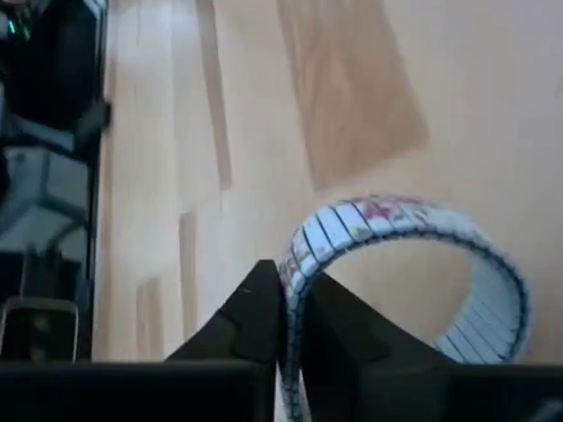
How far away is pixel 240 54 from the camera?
0.215 m

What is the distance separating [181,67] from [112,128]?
0.290ft

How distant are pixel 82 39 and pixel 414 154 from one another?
417 millimetres

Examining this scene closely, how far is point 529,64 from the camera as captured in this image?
0.120m

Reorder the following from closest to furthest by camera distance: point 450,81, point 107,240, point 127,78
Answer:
point 450,81 < point 107,240 < point 127,78

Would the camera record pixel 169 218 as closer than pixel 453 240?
No

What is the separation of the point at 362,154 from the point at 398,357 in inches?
3.89

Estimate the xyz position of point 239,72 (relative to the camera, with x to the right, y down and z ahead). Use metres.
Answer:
(-0.022, -0.071, 0.213)

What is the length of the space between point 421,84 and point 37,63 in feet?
1.936

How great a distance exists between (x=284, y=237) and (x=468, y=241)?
9.3 centimetres

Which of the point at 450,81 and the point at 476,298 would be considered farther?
the point at 450,81

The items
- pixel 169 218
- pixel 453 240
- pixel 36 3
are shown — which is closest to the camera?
pixel 453 240

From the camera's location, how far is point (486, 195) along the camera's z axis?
0.120 metres

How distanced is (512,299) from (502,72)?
65 mm

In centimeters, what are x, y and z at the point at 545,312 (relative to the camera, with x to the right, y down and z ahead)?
(6.3, 2.4, 10.5)

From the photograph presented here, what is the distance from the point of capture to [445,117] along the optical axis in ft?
0.438

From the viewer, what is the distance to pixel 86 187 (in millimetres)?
318

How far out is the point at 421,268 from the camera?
128mm

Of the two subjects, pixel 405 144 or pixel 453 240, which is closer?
pixel 453 240

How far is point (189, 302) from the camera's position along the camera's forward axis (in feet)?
0.655

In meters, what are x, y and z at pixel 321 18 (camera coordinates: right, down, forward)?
(0.017, -0.083, 0.181)

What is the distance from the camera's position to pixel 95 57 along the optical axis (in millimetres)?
374

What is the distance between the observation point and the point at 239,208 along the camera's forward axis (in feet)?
0.622
